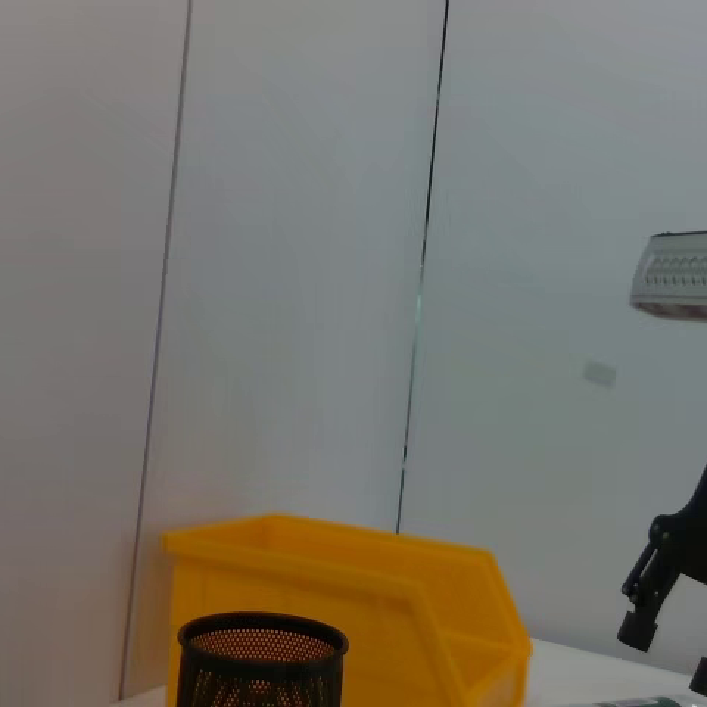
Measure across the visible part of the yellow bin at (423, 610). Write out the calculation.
Real span: about 23.3 cm
Opposite edges: (173, 611), (516, 611)
Span in pixels = 516 - 173 = 343 px
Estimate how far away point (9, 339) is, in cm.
52.2
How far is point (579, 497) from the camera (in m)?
0.89
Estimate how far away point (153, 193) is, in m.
0.62
